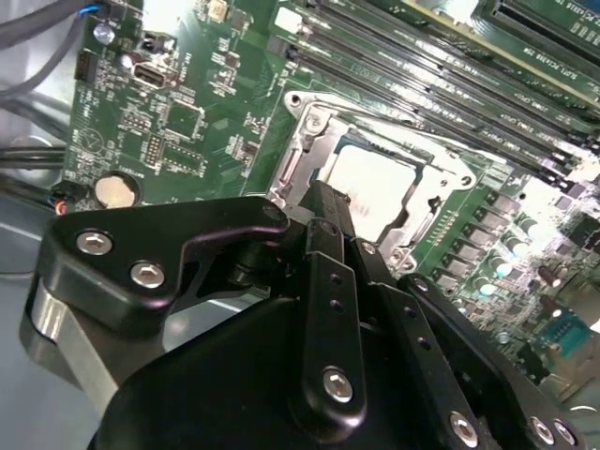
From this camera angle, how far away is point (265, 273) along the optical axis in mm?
115

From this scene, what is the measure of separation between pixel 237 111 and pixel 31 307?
0.13m

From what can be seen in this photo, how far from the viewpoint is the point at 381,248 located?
0.655 feet

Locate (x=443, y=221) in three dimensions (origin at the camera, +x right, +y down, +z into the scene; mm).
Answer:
(79, 0, 201)

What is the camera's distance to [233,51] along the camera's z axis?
0.544 feet

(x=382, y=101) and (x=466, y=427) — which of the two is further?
(x=382, y=101)

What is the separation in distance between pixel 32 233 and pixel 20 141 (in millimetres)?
52

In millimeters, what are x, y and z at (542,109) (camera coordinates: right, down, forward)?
(115, -53, 173)

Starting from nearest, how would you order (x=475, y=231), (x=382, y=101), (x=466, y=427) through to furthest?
(x=466, y=427), (x=382, y=101), (x=475, y=231)

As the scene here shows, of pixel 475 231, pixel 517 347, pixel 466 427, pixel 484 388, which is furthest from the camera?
pixel 517 347

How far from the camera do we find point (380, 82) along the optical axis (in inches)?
6.63

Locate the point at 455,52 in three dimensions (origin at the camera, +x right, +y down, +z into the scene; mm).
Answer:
(69, -75, 162)

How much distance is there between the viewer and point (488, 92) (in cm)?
16.9

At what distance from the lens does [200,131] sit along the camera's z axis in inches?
7.19

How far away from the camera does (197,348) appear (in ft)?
0.22

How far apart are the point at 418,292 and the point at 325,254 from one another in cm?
3.4

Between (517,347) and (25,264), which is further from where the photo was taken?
(517,347)

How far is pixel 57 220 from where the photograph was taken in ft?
0.24

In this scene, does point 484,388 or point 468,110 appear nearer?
point 484,388

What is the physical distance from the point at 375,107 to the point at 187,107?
8.9 cm

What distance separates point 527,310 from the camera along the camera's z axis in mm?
226

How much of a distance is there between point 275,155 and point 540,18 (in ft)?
0.42

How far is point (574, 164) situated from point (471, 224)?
53 mm
